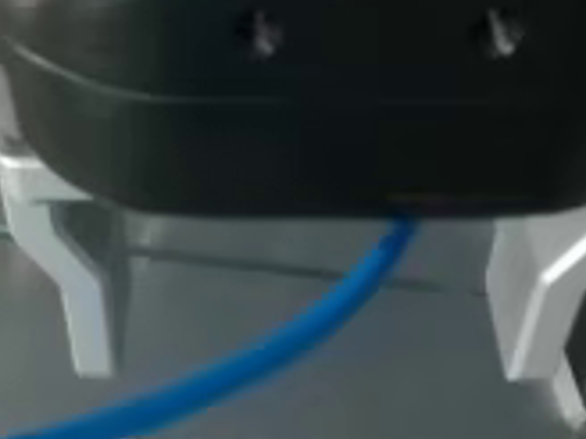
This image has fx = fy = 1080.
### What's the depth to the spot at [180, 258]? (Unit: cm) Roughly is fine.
Maybe 34 cm.

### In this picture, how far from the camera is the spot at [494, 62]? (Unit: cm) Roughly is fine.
It's roughly 9 cm from the lens.

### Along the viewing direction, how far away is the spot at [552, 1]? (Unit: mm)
Maybe 81 mm.

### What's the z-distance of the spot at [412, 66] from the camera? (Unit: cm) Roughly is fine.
I'd estimate 8 cm.

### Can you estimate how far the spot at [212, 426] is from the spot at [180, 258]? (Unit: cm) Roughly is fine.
Estimated: 6 cm.

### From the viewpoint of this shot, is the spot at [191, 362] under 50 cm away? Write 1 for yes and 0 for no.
1

